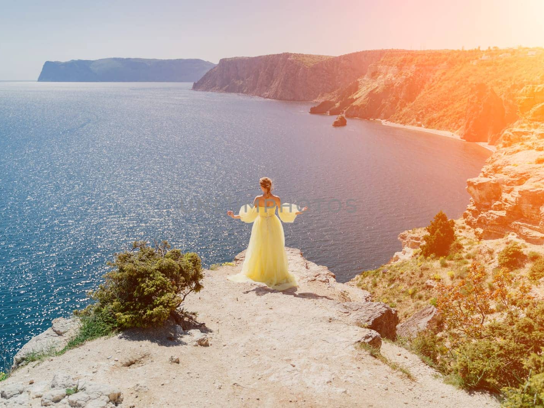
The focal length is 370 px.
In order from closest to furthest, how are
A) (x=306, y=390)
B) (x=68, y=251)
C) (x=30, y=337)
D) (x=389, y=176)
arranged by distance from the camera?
(x=306, y=390)
(x=30, y=337)
(x=68, y=251)
(x=389, y=176)

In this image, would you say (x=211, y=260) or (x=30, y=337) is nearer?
(x=30, y=337)

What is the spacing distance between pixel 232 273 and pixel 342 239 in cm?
2484

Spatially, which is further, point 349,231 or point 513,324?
point 349,231

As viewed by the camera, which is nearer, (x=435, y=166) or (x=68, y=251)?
(x=68, y=251)

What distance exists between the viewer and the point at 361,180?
57.4 m

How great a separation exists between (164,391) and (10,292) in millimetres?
24715

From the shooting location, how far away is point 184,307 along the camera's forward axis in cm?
1115

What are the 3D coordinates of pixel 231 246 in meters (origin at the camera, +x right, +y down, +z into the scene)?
(-3.90, 4.01, 35.20)

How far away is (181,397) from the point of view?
22.0 ft

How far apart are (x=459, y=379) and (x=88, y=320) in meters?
9.08

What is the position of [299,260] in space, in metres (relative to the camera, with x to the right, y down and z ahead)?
(1.26, 2.56, 16.75)

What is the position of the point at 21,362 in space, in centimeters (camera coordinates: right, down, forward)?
(-630, 398, 923)

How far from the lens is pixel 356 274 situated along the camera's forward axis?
3276 centimetres

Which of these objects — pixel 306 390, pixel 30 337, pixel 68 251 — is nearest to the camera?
pixel 306 390

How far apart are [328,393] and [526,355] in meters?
4.25

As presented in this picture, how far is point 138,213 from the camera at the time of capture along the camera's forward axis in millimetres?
40374

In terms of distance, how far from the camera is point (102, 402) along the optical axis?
20.2ft

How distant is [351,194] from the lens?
168 ft

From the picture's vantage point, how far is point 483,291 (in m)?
12.9

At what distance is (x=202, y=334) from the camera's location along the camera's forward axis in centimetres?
928

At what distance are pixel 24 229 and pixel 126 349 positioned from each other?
109 feet

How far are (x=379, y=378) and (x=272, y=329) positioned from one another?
9.67 ft
